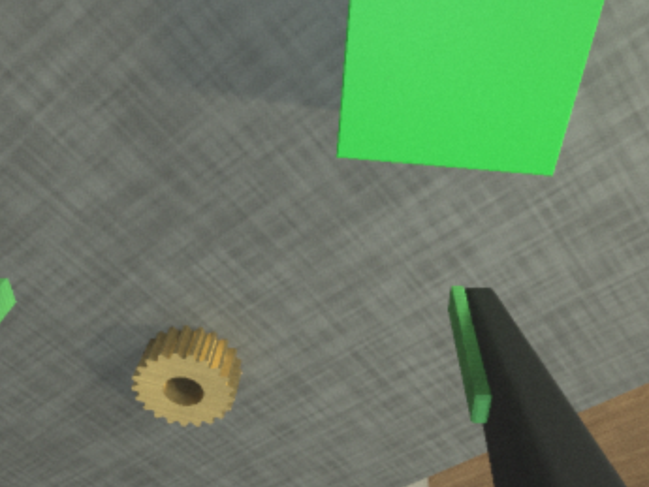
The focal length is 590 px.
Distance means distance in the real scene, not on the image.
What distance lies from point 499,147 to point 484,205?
0.046 meters

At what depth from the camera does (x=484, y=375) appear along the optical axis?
0.263 ft

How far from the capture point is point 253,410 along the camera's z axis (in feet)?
0.756

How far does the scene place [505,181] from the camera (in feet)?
0.559

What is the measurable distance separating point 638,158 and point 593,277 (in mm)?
42

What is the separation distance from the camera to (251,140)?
16.8 centimetres

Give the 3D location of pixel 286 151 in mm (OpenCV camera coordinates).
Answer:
(-11, -27, 169)

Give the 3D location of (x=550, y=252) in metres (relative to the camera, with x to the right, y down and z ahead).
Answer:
(0.071, 0.003, 0.183)

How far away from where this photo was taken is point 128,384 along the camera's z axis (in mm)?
226

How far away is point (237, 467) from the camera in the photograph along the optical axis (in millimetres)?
250

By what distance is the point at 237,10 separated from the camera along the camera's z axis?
0.148 meters

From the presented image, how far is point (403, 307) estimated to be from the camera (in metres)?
0.198
